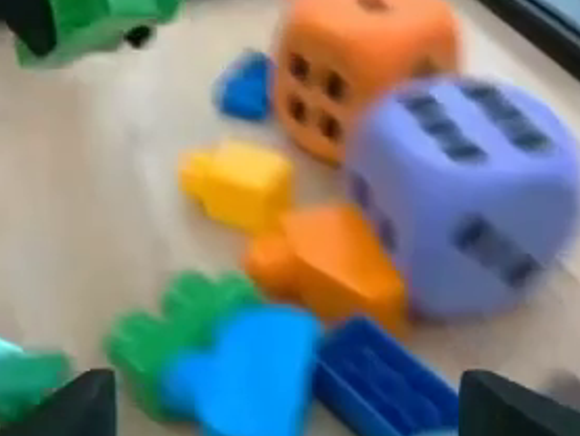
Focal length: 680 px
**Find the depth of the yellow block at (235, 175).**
34.2 centimeters.

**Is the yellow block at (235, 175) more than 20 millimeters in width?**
Yes.

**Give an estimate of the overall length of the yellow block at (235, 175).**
6.0 centimeters.

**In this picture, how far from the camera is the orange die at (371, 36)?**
33.9 centimeters.

